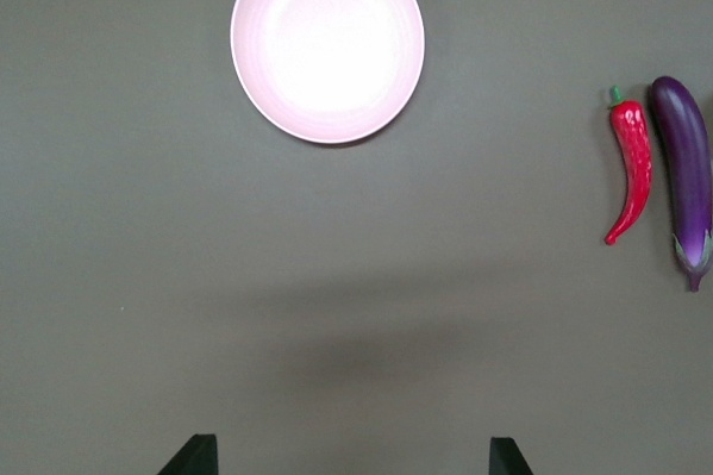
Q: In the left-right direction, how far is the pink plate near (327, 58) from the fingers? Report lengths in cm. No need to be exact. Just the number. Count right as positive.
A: -5
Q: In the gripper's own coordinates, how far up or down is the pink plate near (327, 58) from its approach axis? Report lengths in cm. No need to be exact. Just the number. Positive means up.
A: 26
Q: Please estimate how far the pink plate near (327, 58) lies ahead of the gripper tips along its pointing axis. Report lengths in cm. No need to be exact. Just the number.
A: 35
